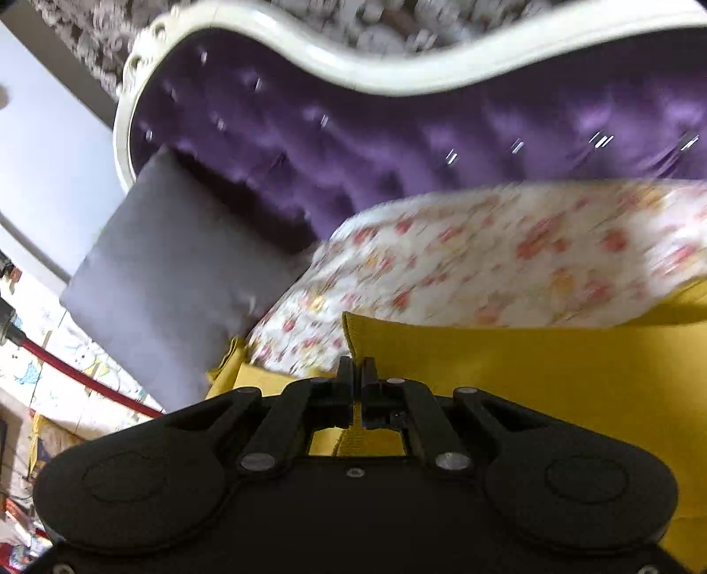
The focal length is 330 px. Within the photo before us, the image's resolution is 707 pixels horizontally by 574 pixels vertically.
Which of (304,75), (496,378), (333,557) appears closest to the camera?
(333,557)

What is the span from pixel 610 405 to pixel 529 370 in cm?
6.9

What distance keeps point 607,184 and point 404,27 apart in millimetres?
285

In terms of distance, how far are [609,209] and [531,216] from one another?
0.267 feet

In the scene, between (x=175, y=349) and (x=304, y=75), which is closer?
(x=304, y=75)

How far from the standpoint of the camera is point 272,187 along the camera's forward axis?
1.775 ft

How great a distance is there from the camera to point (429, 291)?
331 mm

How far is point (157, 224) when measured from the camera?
44.9 cm

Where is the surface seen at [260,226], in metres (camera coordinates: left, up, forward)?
(0.177, 0.117, 0.569)

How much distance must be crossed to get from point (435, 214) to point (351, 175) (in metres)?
0.162

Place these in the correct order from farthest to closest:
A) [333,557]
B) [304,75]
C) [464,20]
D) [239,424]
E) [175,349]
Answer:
[175,349]
[304,75]
[464,20]
[239,424]
[333,557]

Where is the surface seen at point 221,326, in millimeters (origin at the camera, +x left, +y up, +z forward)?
(212, -54, 478)

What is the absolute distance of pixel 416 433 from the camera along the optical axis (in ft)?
0.220

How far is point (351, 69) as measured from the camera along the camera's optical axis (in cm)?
36.7

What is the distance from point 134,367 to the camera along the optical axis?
44.5cm

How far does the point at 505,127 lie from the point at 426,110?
0.328 ft

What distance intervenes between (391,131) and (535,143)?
0.186 m

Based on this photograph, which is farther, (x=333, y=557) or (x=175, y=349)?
(x=175, y=349)

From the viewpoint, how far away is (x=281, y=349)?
0.438m

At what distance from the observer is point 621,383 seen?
0.157 metres

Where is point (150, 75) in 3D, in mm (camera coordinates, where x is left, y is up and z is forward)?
(389, 402, 422)

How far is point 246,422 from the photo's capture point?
2.90 inches

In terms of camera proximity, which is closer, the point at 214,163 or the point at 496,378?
the point at 496,378
